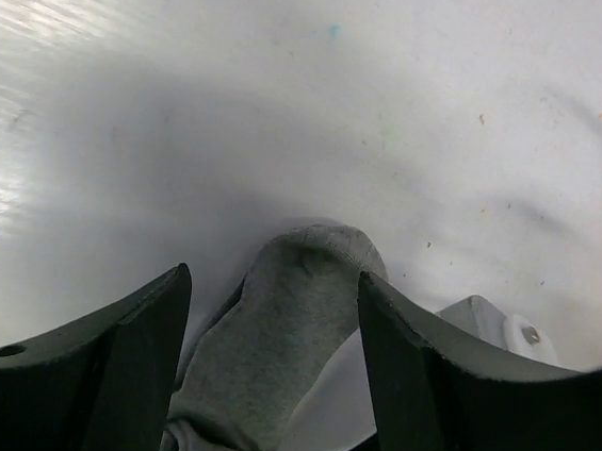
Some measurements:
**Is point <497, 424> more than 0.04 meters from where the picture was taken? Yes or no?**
Yes

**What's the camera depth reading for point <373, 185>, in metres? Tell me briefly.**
0.215 meters.

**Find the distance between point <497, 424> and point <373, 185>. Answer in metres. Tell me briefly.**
Somewhere around 0.168 meters.

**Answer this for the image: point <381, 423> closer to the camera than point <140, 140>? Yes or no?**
Yes

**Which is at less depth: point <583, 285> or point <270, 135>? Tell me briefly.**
The closer one is point <270, 135>.

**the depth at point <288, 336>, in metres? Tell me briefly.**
Its depth is about 0.208 meters.

